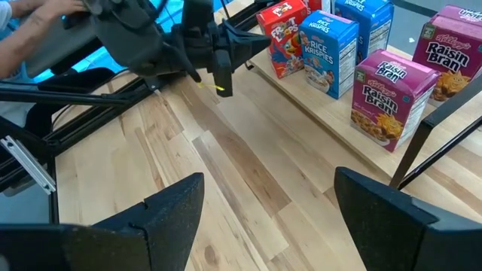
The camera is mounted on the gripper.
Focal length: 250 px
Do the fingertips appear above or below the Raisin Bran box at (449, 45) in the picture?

below

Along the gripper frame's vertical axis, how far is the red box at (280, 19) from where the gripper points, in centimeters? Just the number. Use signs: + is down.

-9.0

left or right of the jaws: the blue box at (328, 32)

right

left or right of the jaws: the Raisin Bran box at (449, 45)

right

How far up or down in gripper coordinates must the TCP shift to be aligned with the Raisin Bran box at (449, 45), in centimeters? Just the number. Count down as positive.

-5.5

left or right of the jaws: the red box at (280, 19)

right

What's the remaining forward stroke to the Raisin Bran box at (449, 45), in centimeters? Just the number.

20.1

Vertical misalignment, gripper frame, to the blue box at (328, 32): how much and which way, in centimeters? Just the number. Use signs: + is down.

-7.0

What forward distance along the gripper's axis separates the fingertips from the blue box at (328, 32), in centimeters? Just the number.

23.4

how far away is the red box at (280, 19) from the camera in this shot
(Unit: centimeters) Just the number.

34.8

